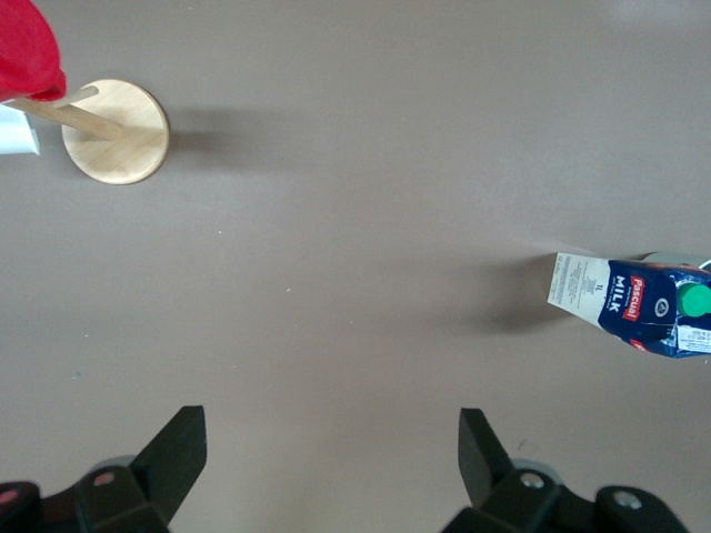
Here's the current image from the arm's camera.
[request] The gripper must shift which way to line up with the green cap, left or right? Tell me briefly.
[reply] Right, as far as I can tell.
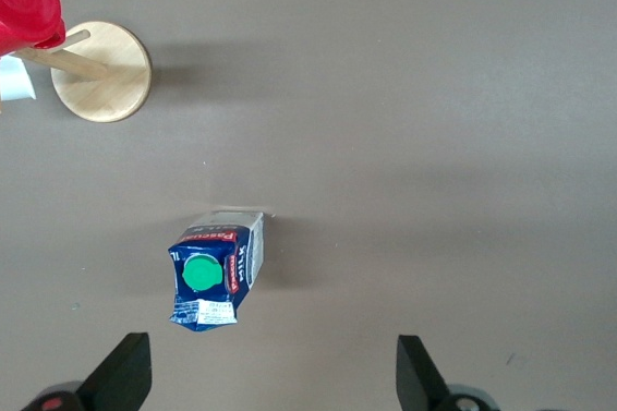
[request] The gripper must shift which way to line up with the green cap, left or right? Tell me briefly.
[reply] Left, as far as I can tell.
